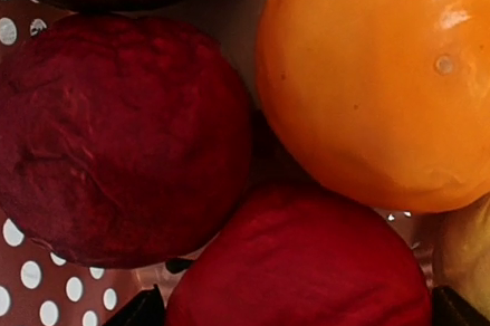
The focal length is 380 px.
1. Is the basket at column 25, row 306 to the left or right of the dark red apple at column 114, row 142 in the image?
left
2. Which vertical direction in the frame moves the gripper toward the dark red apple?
up
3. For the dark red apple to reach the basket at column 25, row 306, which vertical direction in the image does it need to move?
down
